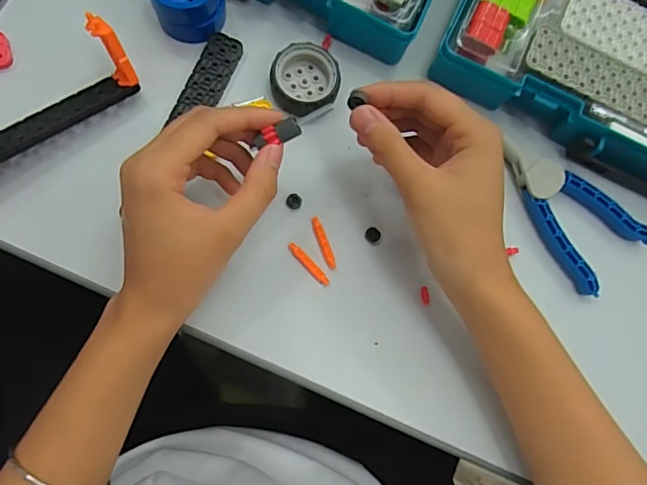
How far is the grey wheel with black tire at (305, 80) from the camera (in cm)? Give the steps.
Edges: (299, 42), (299, 118)
Actual size ≈ 5.5 cm
Apparent size = 118 - 42 = 76 px
Focal length ≈ 500 px
Distance from the camera = focal length * actual size / apparent size = 500 * 5.5 / 76 = 36.2 cm
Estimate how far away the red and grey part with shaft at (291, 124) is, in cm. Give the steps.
Edges: (251, 148), (333, 105)
Actual size ≈ 5.4 cm
Apparent size = sqrt((333 - 251)^2 + (148 - 105)^2) = 93 px
Distance from the camera = focal length * actual size / apparent size = 500 * 5.4 / 93 = 29.0 cm
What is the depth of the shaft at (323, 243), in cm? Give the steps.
Edges: (313, 217), (334, 269)
Actual size ≈ 3.9 cm
Apparent size = sqrt((334 - 313)^2 + (269 - 217)^2) = 56 px
Distance from the camera = focal length * actual size / apparent size = 500 * 3.9 / 56 = 34.8 cm
